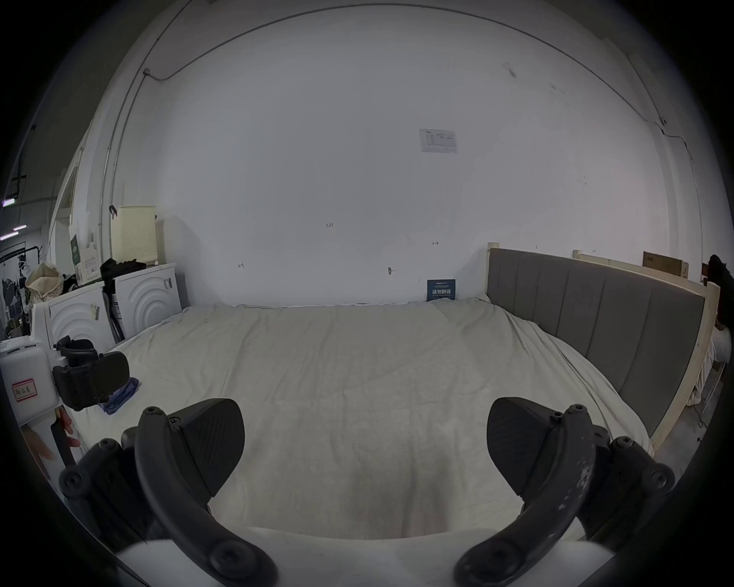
Tell me the distance between the surface at (187,203) and the surface at (338,112). [centimetres] Digits only.

127.7

i need the depth for the surface at (384,149)
[centimetres] Digits only.

106.7

How much distance separates the camera from the surface at (187,203)? [centimetres] Digits only.

119.1

Tell me the distance from the viewpoint to the surface at (338,112). [centimetres] Digits only.

101.5

what depth is the surface at (487,375) at
[centimetres] Digits only.

48.0

Could you check which is nearer to the camera, the surface at (222,434) or the surface at (320,350)?

surface at (222,434)

Let me know the depth of the surface at (363,459). [centimetres] Digits only.

30.7

